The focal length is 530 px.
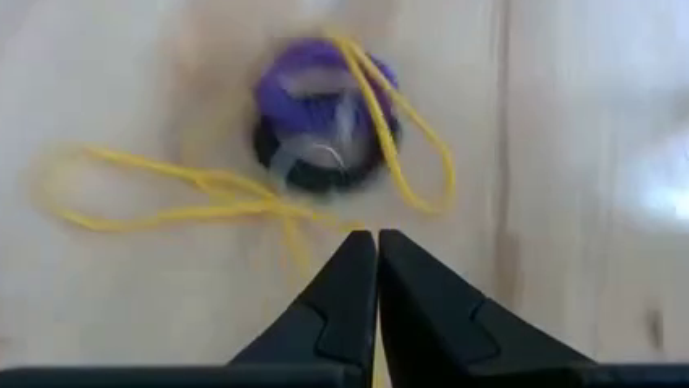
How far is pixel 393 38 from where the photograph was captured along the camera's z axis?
214mm

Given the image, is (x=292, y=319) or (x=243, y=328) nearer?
(x=292, y=319)

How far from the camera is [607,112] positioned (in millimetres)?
238

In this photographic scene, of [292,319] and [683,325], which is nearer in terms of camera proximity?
[292,319]

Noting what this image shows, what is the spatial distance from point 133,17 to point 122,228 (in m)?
0.076

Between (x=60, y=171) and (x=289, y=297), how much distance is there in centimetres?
7.8

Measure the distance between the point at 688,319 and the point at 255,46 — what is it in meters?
0.197

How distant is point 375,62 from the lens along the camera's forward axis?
0.598 feet

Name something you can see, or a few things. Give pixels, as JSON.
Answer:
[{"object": "yellow band", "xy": [279, 206]}]

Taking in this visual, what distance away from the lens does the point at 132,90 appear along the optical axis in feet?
0.559

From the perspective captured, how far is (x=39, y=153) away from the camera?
0.506ft

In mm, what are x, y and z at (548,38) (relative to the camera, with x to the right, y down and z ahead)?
(95, -72, 244)

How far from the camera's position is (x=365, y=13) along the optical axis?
0.214m

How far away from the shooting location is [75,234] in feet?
0.492

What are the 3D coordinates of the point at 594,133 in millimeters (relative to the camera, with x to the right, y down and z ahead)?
(109, -26, 230)

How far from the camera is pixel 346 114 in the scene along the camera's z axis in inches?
6.84

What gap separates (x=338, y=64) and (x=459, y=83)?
6.5 cm

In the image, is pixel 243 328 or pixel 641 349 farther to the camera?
pixel 641 349
